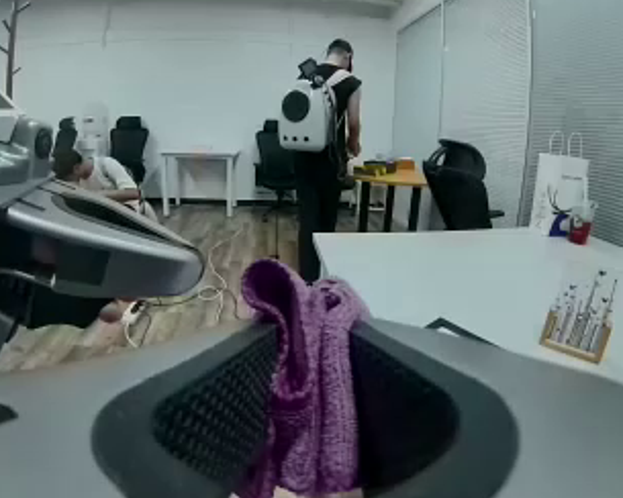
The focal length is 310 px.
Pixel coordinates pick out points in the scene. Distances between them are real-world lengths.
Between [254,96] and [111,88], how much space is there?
1844mm

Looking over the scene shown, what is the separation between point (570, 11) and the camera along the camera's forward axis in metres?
1.063

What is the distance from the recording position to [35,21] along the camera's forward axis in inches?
99.42

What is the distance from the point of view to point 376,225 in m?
3.097

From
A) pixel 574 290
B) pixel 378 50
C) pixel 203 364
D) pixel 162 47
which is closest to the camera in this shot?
pixel 203 364

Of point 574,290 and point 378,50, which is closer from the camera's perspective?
point 574,290

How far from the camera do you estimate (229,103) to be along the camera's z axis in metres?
3.324

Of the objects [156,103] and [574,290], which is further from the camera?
[156,103]

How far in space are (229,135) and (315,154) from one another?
2.186 metres

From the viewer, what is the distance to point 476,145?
7.081 feet

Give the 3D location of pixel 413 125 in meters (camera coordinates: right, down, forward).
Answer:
(1.156, -1.340, 3.145)

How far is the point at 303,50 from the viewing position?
3.227m

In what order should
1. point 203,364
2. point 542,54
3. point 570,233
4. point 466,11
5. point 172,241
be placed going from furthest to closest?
point 466,11 > point 542,54 > point 570,233 > point 172,241 > point 203,364

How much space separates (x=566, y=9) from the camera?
1080 millimetres

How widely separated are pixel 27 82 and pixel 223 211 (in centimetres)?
326.8

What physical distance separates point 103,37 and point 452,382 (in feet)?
15.144

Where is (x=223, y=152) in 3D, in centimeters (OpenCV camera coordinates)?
(-99.9, -106.7, 327.2)

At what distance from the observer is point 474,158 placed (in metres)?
1.134

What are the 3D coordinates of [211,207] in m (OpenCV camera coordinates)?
(-1.238, -0.489, 3.695)

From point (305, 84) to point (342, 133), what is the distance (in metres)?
0.369

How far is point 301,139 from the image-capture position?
1.585 metres

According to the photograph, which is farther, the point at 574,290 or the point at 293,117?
the point at 293,117

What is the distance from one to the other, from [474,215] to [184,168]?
3.300 m
